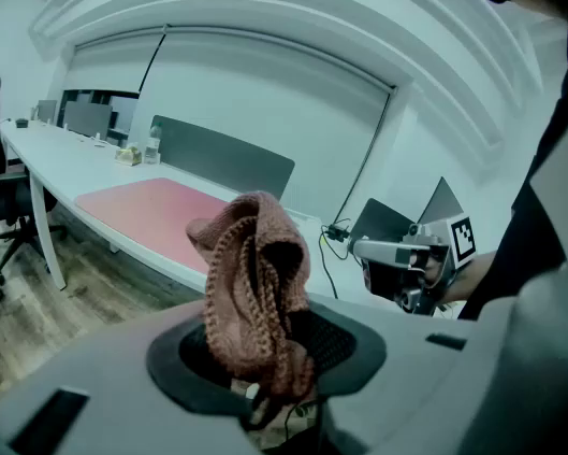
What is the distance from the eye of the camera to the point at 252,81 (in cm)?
76.5

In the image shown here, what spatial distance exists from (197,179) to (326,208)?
31.77 inches

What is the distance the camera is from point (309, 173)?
38.83 inches

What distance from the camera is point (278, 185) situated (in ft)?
2.469

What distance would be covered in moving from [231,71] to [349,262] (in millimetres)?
1244

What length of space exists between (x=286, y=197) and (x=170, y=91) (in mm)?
1099

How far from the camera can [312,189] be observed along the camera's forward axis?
3.354 feet

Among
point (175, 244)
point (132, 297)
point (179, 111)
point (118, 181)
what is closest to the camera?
point (175, 244)

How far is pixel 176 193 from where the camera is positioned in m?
0.471

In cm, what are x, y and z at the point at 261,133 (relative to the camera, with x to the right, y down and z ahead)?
(-12.8, -56.6, 88.4)

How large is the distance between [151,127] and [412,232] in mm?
1042

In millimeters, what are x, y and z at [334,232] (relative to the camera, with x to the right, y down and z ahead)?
(208, 23, 663)

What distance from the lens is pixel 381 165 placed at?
0.806 m

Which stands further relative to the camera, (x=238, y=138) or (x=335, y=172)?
(x=335, y=172)

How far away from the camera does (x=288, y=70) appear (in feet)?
2.475

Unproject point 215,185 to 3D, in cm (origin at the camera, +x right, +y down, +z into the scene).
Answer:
(-33.8, -20.7, 73.8)

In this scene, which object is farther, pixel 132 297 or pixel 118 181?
pixel 132 297

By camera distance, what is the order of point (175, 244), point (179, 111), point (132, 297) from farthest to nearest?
point (179, 111) → point (132, 297) → point (175, 244)

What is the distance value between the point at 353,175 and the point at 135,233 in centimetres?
112.2

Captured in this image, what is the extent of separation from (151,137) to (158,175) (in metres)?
0.247

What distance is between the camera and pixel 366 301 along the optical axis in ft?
1.276

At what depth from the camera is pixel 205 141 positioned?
0.651m

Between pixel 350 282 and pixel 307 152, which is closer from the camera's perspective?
pixel 350 282
